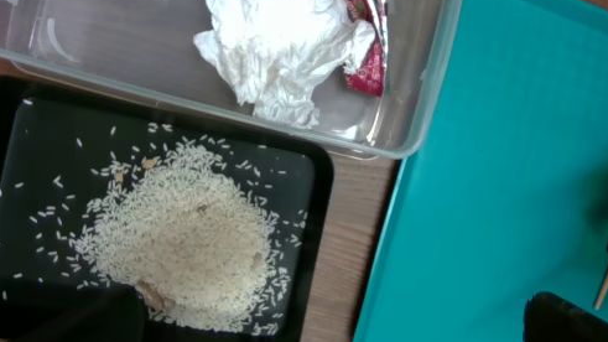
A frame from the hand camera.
Is the large teal tray at 520,181 within a radius of 60 centimeters around the gripper fingertips?
Answer: Yes.
depth of the black tray at 5,156
Answer: About 31.9 centimeters from the camera.
Operator question: is the black tray at 5,156 to the gripper's left in this view?
Answer: Yes.
